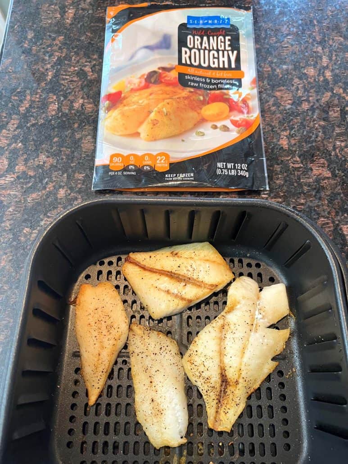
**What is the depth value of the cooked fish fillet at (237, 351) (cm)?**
47.1 cm.

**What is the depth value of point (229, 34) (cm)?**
57.6 cm.

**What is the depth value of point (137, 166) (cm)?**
51.6 cm.

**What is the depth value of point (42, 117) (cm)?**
55.5 cm.

